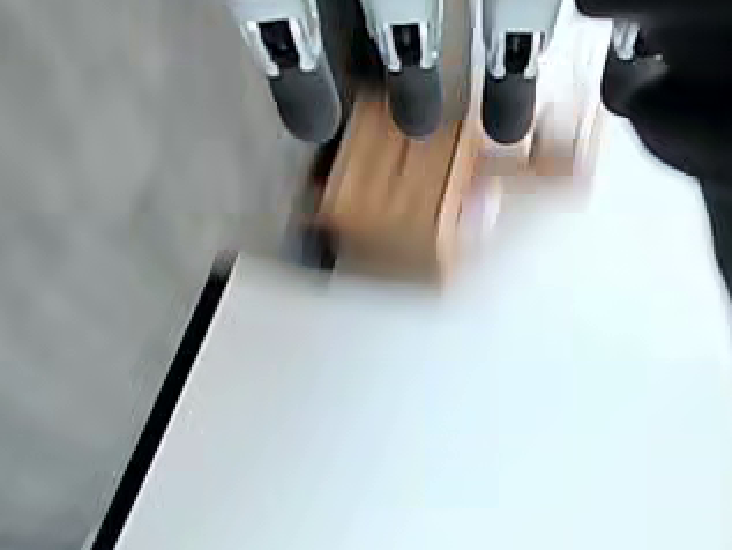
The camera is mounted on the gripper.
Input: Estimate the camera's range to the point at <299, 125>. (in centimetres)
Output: Approx. 16.4 cm.
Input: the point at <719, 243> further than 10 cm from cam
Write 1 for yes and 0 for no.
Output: 0
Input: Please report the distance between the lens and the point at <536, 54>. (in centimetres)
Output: Approx. 13.7 cm.
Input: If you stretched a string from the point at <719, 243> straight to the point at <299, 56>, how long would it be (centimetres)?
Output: Approx. 9.4 cm.
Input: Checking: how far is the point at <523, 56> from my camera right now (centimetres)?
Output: Approx. 13.7 cm.
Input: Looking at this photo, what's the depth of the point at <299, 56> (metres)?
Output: Approx. 0.137 m.
